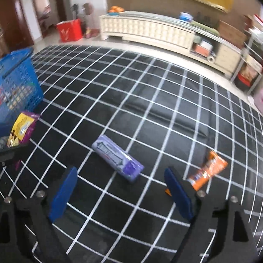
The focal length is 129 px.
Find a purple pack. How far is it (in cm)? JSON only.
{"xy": [118, 157], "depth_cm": 17.4}
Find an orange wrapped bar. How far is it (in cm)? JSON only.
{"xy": [206, 170], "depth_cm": 15.1}
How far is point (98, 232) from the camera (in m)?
0.14
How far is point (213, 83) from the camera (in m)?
0.29
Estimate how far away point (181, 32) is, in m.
0.93
